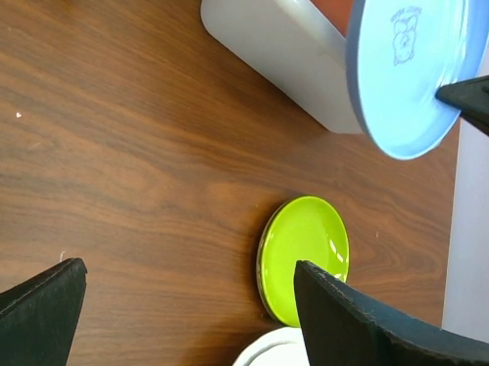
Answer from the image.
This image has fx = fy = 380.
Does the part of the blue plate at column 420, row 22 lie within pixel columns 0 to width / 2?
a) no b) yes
a
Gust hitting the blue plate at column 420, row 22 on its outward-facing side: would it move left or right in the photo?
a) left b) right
a
